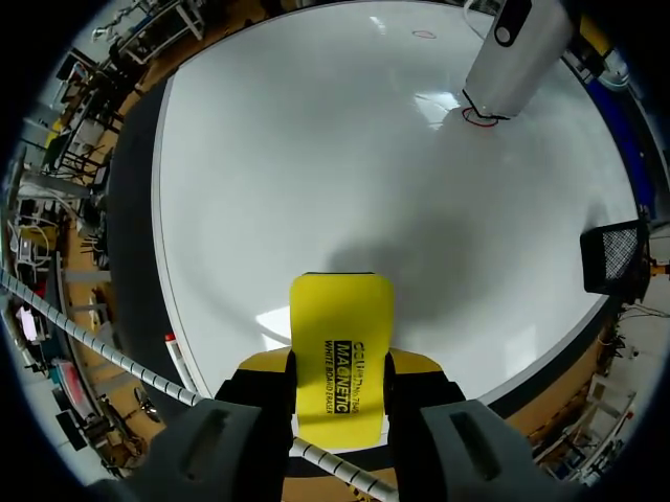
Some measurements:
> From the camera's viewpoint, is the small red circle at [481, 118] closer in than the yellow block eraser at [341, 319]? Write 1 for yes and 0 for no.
0
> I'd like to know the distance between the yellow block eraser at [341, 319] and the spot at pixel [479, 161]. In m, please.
roughly 0.177 metres
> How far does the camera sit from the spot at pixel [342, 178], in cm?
roughly 16.3 centimetres
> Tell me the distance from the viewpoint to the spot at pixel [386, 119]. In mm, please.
roughly 163 millimetres
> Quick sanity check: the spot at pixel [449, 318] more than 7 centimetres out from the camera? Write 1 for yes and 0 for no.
1
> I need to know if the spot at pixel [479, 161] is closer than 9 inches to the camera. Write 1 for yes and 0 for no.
1
